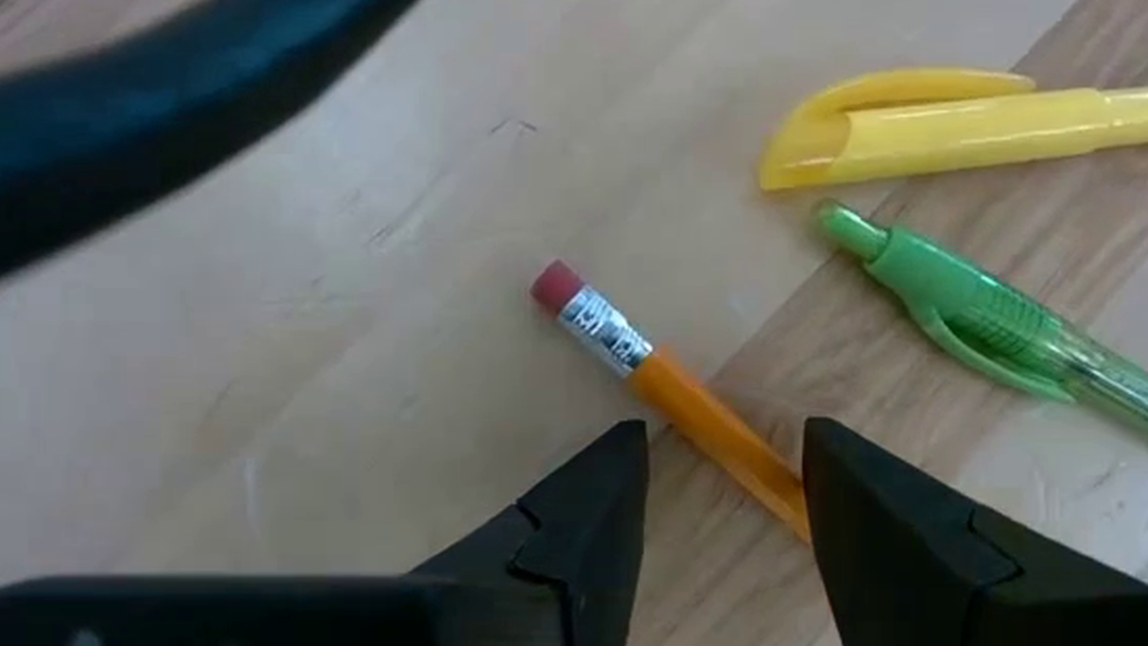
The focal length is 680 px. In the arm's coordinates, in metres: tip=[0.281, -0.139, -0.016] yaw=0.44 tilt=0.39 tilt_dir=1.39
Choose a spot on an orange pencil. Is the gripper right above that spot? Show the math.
Orange pencil: at (569, 299)
Going straight down, the gripper lands at: (727, 453)
Offset right in the picture: about -0.026 m
Offset up in the picture: about 0.025 m
Picture right, in the arm's axes = (cos(yaw), sin(yaw)) = (cos(0.44), sin(0.44)) = (0.905, 0.426)
Picture up, in the arm's axes = (-sin(yaw), cos(yaw)) = (-0.426, 0.905)
Move = offset right * picture right + offset up * picture up = -0.026 * (0.905, 0.426) + 0.025 * (-0.426, 0.905) = (-0.034, 0.012) m
Target = tip + move = (0.281, -0.139) + (-0.034, 0.012) = (0.247, -0.127) m
Distance to move = sqrt((-0.034)^2 + 0.012^2) = 0.036 m
Lined up (within 0.02 m)? 0.036 >= 0.02, so no
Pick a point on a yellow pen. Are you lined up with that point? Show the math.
Yellow pen: at (907, 121)
Going straight down, the gripper lands at: (727, 453)
Offset right in the picture: about 0.026 m
Offset up in the picture: about 0.052 m
Picture right, in the arm's axes = (cos(yaw), sin(yaw)) = (cos(0.44), sin(0.44)) = (0.905, 0.426)
Picture up, in the arm's axes = (-sin(yaw), cos(yaw)) = (-0.426, 0.905)
Move = offset right * picture right + offset up * picture up = 0.026 * (0.905, 0.426) + 0.052 * (-0.426, 0.905) = (0.001, 0.058) m
Target = tip + move = (0.281, -0.139) + (0.001, 0.058) = (0.282, -0.081) m
Distance to move = sqrt(0.001^2 + 0.058^2) = 0.058 m
Lined up (within 0.02 m)? 0.058 >= 0.02, so no
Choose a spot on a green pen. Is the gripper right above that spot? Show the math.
Green pen: at (1005, 336)
Going straight down, the gripper lands at: (727, 453)
Offset right in the picture: about 0.046 m
Offset up in the picture: about 0.019 m
Picture right, in the arm's axes = (cos(yaw), sin(yaw)) = (cos(0.44), sin(0.44)) = (0.905, 0.426)
Picture up, in the arm's axes = (-sin(yaw), cos(yaw)) = (-0.426, 0.905)
Move = offset right * picture right + offset up * picture up = 0.046 * (0.905, 0.426) + 0.019 * (-0.426, 0.905) = (0.034, 0.037) m
Target = tip + move = (0.281, -0.139) + (0.034, 0.037) = (0.315, -0.102) m
Distance to move = sqrt(0.034^2 + 0.037^2) = 0.050 m
Lined up (within 0.02 m)? 0.050 >= 0.02, so no
